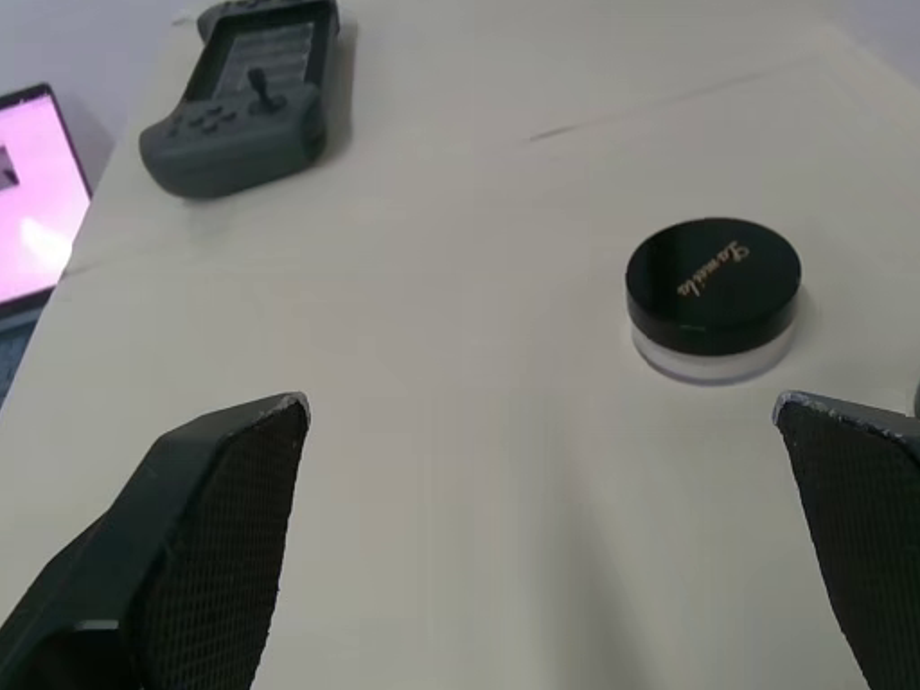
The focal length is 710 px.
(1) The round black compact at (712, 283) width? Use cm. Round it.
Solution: 5 centimetres
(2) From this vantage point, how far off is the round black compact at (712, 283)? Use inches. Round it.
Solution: 9 inches
